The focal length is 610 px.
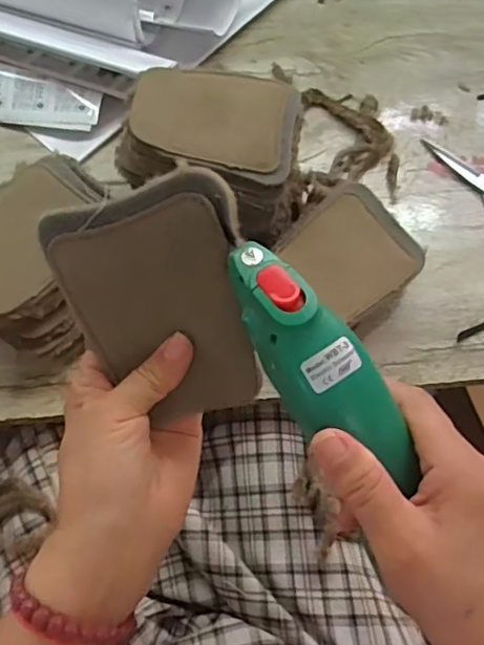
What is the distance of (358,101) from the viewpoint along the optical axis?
2.064 feet

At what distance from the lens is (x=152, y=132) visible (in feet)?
1.485

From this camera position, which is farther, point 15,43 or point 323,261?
point 15,43

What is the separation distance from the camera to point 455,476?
25.8 centimetres

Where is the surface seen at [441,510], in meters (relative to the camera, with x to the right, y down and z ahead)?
(0.084, 0.079, 0.259)

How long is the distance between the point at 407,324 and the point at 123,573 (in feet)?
1.080

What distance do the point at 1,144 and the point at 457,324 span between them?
447 millimetres

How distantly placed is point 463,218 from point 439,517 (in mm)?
382

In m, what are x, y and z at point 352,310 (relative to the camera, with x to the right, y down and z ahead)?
(0.084, -0.009, 0.468)

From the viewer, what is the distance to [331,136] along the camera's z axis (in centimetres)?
61.0

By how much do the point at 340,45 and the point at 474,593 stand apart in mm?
586

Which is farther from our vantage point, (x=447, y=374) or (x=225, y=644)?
(x=447, y=374)

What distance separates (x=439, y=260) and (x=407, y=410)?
301mm

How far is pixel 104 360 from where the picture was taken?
0.321m

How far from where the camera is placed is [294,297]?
0.265 meters

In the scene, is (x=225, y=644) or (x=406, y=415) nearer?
(x=406, y=415)

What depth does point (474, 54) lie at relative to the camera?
2.180 feet

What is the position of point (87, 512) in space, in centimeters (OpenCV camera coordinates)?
(-7.2, 8.8, 28.5)

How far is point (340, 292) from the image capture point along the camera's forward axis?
1.546 feet

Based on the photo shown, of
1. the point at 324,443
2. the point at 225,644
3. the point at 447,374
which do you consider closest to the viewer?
the point at 324,443

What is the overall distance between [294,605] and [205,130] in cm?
36.0

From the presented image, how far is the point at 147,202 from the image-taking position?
286mm

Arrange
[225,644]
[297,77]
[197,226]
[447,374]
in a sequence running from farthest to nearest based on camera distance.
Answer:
[297,77] > [447,374] > [225,644] > [197,226]
